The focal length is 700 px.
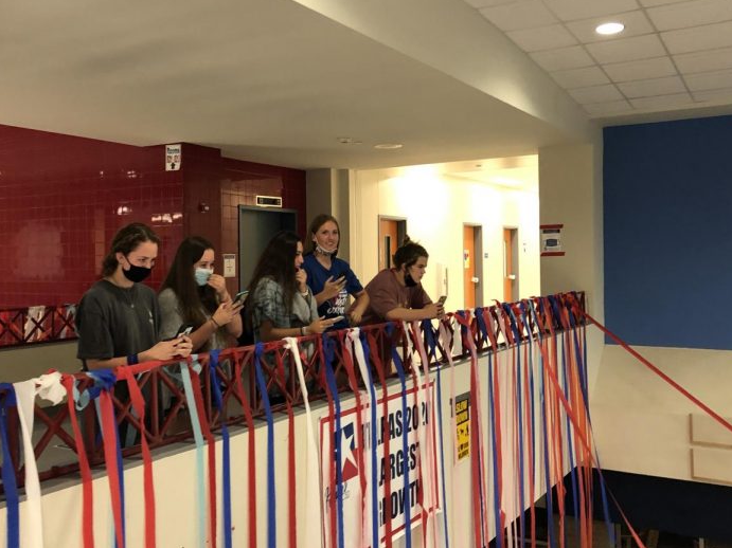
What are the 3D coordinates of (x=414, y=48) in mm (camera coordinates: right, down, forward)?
(262, -1222, 3777)

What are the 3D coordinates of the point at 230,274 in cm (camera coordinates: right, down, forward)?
(-142, 1, 728)

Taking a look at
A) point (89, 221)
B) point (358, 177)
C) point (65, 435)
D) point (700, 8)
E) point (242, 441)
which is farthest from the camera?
point (358, 177)

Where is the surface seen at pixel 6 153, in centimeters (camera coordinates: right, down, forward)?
(-391, -131, 745)

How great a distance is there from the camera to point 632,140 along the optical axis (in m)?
7.74

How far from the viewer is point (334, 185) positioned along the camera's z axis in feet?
27.7

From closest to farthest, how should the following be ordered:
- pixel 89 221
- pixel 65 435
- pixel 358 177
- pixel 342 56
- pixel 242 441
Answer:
pixel 65 435 < pixel 242 441 < pixel 342 56 < pixel 89 221 < pixel 358 177

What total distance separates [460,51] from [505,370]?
222 centimetres

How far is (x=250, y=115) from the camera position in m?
5.30

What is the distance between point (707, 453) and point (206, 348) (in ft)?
16.7

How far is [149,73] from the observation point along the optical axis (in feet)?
13.1

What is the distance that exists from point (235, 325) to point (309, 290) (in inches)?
22.7

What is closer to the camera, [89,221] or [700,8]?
[700,8]

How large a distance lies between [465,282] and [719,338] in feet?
16.2

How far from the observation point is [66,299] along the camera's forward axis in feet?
23.4

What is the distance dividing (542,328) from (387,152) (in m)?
2.67

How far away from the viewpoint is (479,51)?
4531 mm

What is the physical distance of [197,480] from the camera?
2512 mm

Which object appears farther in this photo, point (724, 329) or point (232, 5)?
point (724, 329)

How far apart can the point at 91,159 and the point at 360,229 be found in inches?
132

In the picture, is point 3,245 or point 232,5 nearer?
point 232,5

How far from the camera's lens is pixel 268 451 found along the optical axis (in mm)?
2786

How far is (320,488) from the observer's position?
305cm
